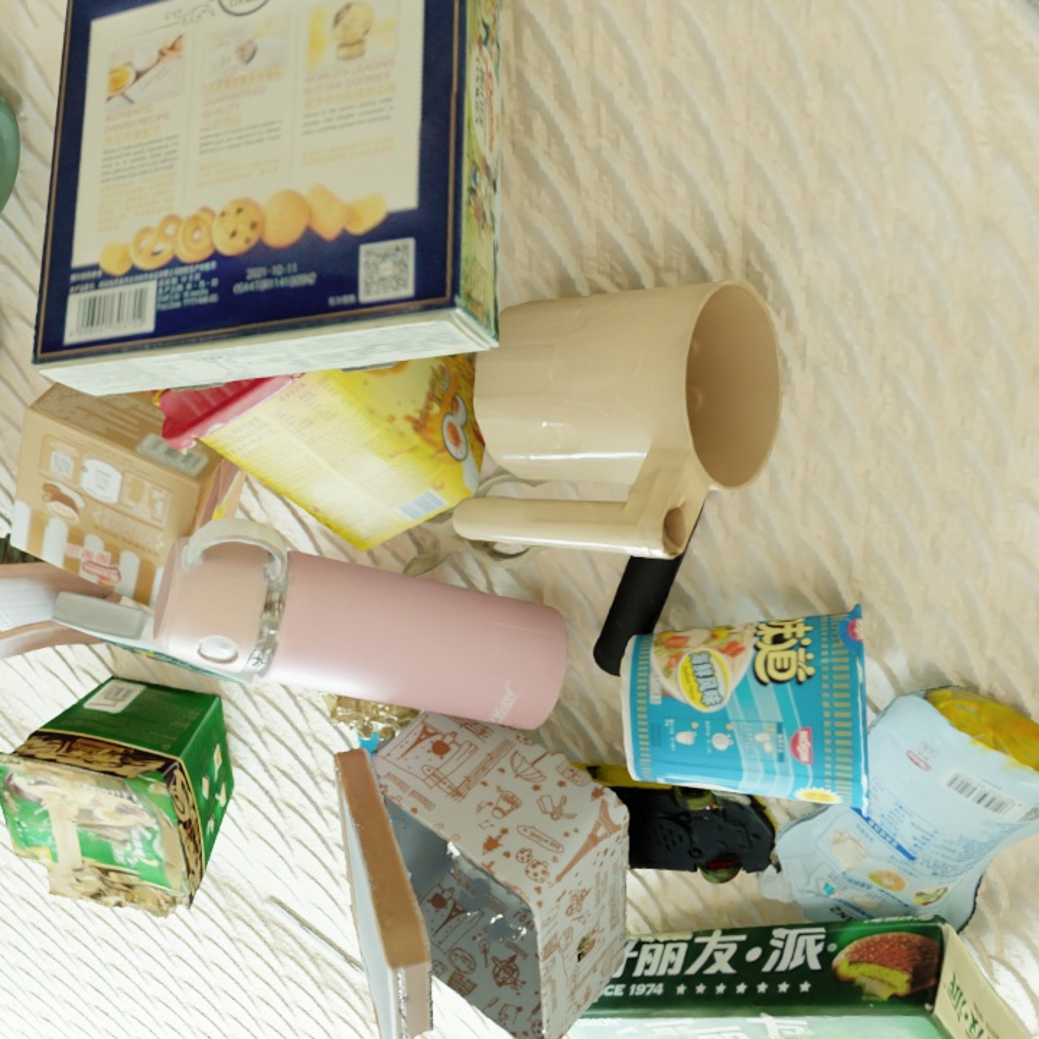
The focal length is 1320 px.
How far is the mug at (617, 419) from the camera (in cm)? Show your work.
Opposite edges: (474, 407), (781, 407)
True size parallel to the image plane ≈ 12.6 cm
Size in pixels = 781 − 474 = 307 px
Depth = focal length × true size / size in pixels = 1320 × 12.6 / 307 = 54.2 cm
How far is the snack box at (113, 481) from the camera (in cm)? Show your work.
Opposite edges: (24, 416), (234, 514)
True size parallel to the image plane ≈ 11.9 cm
Size in pixels = √((234 − 24)² + (514 − 416)²) = 232 px
Depth = focal length × true size / size in pixels = 1320 × 11.9 / 232 = 67.7 cm
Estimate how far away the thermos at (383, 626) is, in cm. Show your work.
Opposite edges: (164, 579), (563, 684)
True size parallel to the image plane ≈ 20.3 cm
Size in pixels = √((563 − 164)² + (684 − 579)²) = 413 px
Depth = focal length × true size / size in pixels = 1320 × 20.3 / 413 = 64.9 cm
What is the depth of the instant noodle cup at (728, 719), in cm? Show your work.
Opposite edges: (621, 706), (866, 706)
True size parallel to the image plane ≈ 11.6 cm
Size in pixels = 866 − 621 = 245 px
Depth = focal length × true size / size in pixels = 1320 × 11.6 / 245 = 62.5 cm
